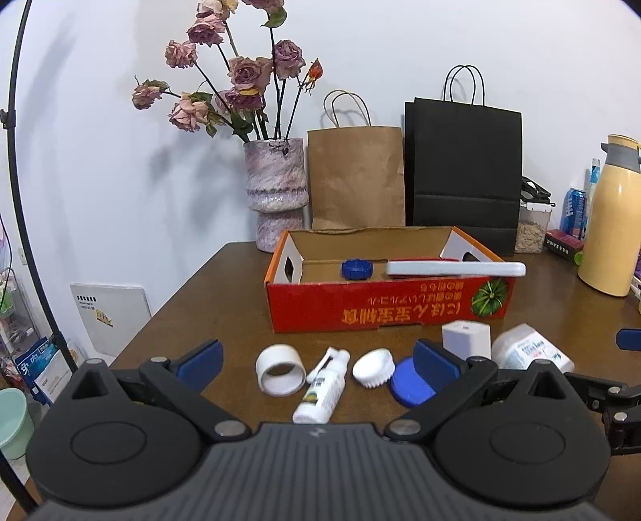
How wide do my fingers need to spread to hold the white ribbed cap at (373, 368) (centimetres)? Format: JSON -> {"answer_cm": 4.1}
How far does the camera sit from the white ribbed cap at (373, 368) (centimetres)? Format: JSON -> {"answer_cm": 27.0}
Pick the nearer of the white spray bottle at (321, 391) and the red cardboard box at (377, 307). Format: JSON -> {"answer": "white spray bottle"}
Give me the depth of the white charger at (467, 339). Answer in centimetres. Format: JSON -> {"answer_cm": 24.5}
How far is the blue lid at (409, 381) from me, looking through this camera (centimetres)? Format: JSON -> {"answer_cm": 26.1}
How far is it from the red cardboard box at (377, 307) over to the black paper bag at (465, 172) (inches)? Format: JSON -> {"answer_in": 15.0}
